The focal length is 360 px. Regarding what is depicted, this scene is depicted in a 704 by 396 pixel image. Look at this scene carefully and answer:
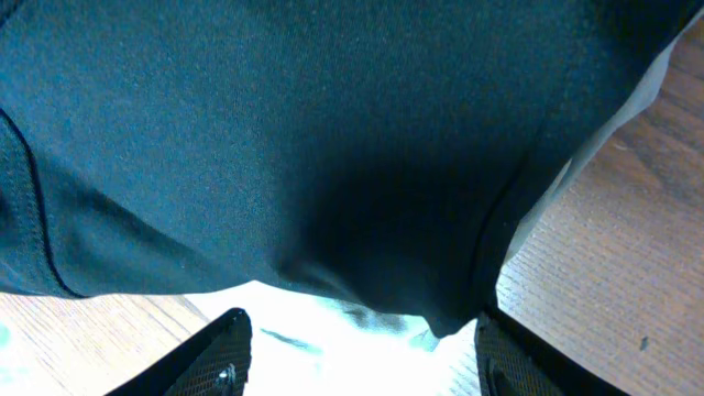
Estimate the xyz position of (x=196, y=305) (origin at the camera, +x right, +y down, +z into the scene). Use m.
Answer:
(-0.130, 0.087, 0.291)

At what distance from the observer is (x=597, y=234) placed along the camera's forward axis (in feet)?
0.572

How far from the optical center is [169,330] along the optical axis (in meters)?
0.309

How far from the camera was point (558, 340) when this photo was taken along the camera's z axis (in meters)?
0.187

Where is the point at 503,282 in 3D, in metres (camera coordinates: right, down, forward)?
(0.081, 0.046, 0.195)

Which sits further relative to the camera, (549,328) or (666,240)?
(549,328)

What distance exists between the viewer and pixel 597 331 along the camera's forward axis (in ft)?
0.587

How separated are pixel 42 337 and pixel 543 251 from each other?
20.26 inches

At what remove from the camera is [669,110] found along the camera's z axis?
15.8cm

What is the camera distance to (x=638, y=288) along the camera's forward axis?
0.558 ft

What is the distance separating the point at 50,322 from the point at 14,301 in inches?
2.71

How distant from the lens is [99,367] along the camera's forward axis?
36.0cm

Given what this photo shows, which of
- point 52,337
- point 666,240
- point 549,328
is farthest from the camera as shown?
point 52,337

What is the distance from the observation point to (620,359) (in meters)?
0.176

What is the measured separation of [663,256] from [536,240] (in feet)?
0.177

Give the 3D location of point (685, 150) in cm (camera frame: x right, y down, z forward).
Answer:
(14.7, -2.2, 15.7)

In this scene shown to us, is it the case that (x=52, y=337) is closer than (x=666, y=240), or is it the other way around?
(x=666, y=240)

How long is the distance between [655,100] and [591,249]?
0.241 ft

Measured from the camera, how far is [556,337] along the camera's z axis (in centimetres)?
18.7

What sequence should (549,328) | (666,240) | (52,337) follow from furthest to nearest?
(52,337) > (549,328) > (666,240)

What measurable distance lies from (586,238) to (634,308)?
40mm
